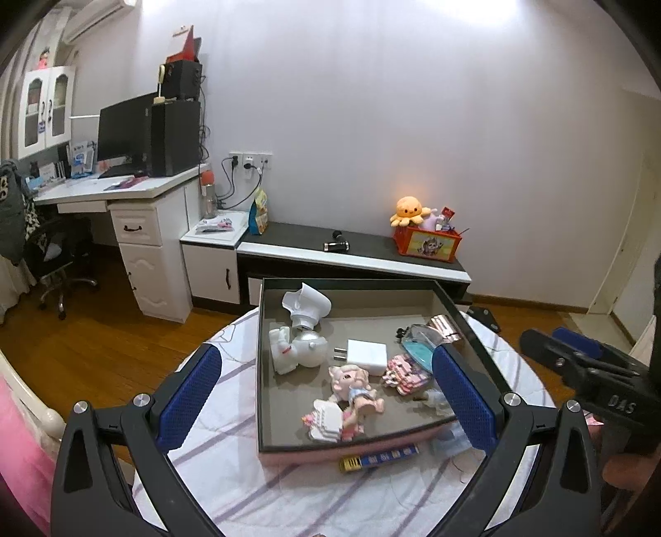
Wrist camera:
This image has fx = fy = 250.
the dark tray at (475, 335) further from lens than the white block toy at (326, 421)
yes
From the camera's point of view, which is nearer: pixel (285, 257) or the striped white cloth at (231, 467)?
the striped white cloth at (231, 467)
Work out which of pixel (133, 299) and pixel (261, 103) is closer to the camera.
pixel (261, 103)
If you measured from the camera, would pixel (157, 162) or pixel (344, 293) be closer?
pixel (344, 293)
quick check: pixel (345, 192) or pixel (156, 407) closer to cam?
pixel (156, 407)
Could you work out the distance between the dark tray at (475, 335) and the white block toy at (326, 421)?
0.226 metres
